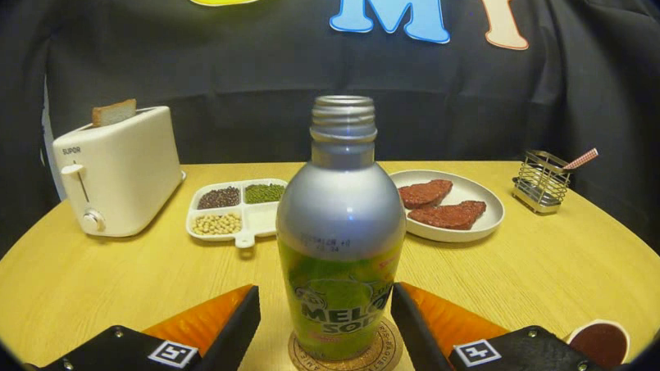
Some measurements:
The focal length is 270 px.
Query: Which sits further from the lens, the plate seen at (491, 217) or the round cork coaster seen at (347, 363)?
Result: It would be the plate.
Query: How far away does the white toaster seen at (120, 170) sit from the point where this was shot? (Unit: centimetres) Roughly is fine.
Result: About 23cm.
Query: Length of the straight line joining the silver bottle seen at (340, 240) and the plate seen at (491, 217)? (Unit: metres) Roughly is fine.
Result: Around 0.33m, point to point.
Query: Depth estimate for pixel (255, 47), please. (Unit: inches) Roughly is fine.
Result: Around 20in.
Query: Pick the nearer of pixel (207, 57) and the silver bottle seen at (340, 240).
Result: Going with the silver bottle seen at (340, 240).
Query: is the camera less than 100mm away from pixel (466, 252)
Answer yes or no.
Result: No.
